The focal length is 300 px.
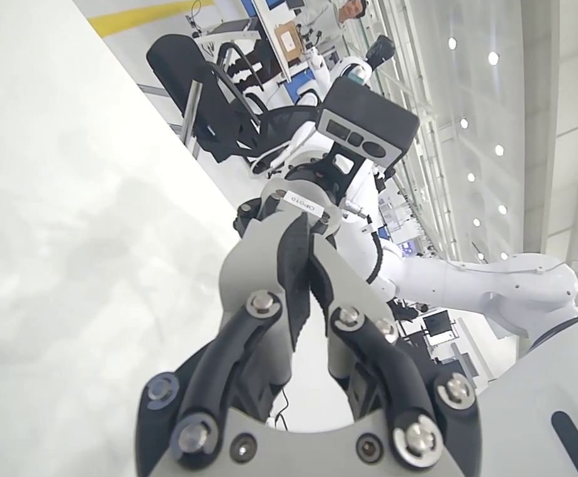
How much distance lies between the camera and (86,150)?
0.37 metres

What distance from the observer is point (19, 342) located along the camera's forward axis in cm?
23.7

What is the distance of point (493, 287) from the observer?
48.3 centimetres

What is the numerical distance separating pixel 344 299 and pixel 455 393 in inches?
1.52

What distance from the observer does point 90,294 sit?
30.9 cm

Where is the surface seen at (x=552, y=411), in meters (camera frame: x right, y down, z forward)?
(0.306, 0.203, 0.315)

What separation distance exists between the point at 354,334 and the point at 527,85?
513.2 cm

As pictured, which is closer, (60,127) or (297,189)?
(297,189)

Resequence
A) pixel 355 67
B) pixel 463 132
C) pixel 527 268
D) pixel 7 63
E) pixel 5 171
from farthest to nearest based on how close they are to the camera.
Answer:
pixel 463 132
pixel 355 67
pixel 527 268
pixel 7 63
pixel 5 171

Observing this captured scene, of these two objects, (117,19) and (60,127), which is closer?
(60,127)

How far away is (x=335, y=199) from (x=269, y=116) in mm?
1250

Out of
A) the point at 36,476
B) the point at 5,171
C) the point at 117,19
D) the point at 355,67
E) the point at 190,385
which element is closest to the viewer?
the point at 190,385

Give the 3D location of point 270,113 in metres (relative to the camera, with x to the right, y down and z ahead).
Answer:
(-0.088, -0.600, 1.434)

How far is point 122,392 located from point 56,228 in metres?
0.17

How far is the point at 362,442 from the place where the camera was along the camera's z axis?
0.06 meters

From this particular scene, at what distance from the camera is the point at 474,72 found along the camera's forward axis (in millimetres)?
4294

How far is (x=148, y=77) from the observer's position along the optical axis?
6.154 feet

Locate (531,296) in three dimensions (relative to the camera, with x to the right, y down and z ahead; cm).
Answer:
(37.8, 9.1, 43.8)

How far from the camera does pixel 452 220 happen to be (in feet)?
18.68

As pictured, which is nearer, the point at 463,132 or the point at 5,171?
the point at 5,171

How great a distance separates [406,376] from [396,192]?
5.70 m

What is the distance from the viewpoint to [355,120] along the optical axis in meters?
0.20

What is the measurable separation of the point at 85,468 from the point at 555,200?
212.28 inches
